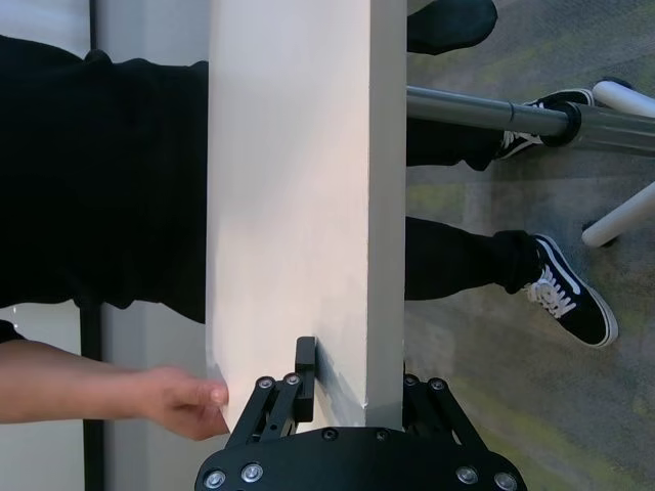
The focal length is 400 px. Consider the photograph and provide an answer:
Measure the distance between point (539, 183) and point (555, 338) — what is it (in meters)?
0.370

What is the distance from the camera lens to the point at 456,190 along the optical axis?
48.42 inches

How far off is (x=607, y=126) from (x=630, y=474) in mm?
741

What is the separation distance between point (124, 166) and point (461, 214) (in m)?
0.991

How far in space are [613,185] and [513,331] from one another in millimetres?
428

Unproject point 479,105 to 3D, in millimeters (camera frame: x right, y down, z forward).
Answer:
(151, -139, 384)

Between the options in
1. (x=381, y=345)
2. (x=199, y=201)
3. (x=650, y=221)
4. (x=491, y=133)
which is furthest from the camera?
(x=491, y=133)

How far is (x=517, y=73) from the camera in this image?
1018mm

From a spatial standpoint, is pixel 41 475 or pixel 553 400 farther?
pixel 41 475

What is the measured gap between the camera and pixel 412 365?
4.774ft

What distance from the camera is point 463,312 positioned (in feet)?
3.989

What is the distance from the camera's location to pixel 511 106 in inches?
15.79

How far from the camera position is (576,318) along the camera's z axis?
0.826 metres

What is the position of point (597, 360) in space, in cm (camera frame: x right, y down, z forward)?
(58.5, 23.6, 84.9)

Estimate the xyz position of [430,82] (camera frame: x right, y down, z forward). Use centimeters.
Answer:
(35.9, -56.0, 133.5)

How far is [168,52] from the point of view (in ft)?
3.944

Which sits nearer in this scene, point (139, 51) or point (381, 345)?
point (381, 345)

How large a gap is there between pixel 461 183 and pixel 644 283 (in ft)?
1.838

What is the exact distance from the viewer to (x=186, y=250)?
535 mm

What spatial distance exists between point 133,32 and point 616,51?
1221 mm

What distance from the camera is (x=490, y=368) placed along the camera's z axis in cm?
111.7

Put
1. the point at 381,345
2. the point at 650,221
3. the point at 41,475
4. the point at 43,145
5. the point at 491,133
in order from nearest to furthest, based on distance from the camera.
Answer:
the point at 381,345 < the point at 43,145 < the point at 650,221 < the point at 491,133 < the point at 41,475

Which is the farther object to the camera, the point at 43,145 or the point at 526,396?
the point at 526,396
